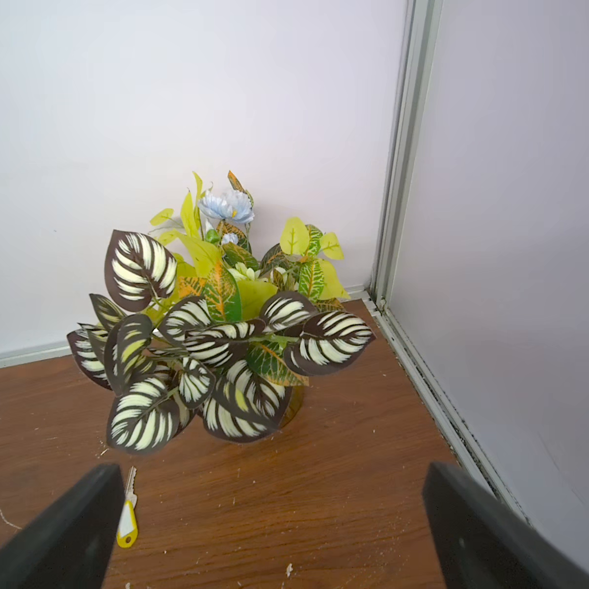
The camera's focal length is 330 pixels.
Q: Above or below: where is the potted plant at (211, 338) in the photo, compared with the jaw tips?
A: above
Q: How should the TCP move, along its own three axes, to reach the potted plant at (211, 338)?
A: left by 1.6 in, down by 1.4 in and forward by 5.0 in
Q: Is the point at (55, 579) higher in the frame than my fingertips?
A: no
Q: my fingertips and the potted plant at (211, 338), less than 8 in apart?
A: yes
